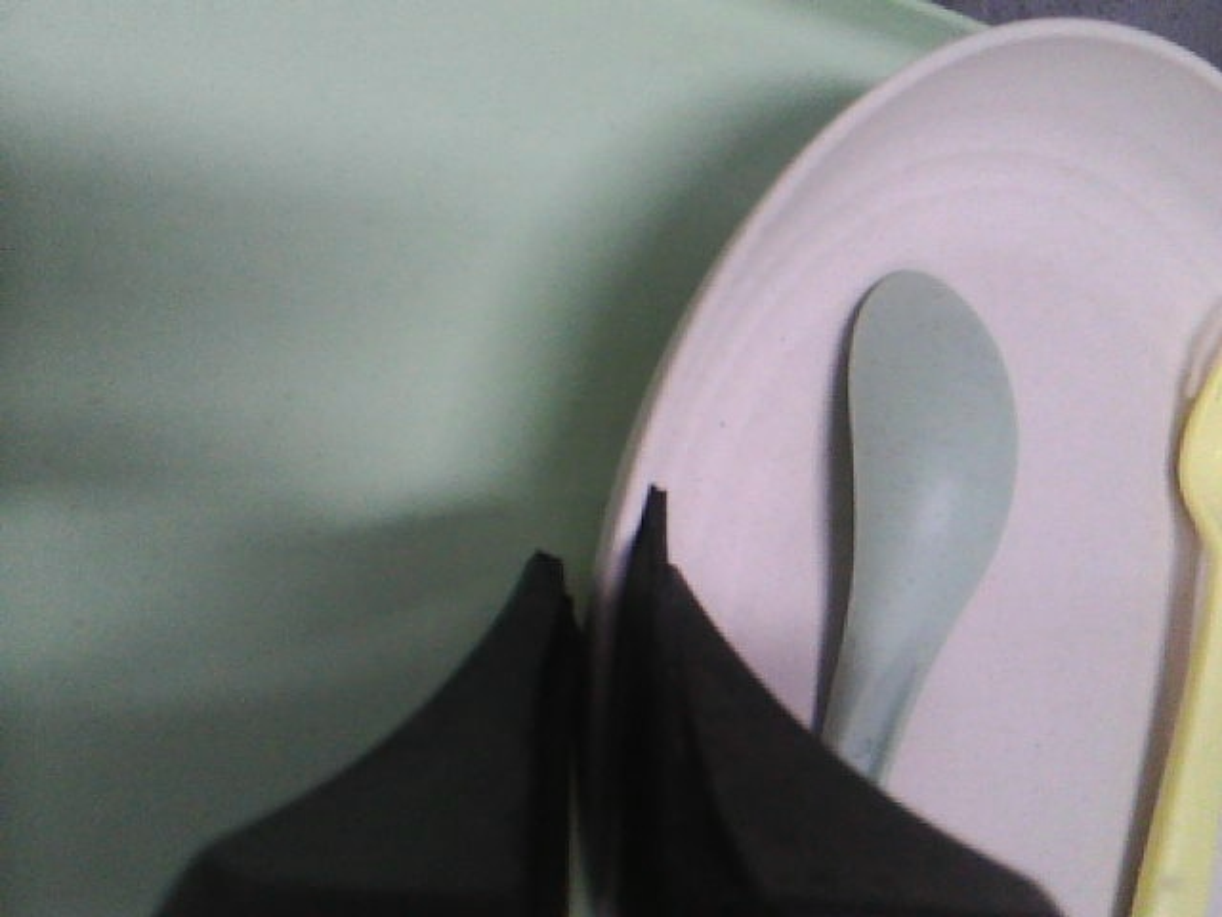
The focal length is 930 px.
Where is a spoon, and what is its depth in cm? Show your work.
Pixel: (930, 402)
Edge pixels: (912, 704), (941, 283)
Apparent size = √((941 − 912)² + (704 − 283)²) = 422 px
Physical size ≈ 8.0 cm
Distance from the camera = focal length × physical size / apparent size = 930 × 8.0 / 422 = 17.6 cm
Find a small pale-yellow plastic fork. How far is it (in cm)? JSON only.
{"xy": [1180, 845], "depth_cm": 21.3}
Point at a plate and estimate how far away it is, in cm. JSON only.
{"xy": [1033, 167], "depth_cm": 18.7}
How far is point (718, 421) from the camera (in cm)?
15.6
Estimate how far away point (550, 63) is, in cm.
16.9
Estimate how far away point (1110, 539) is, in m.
0.211
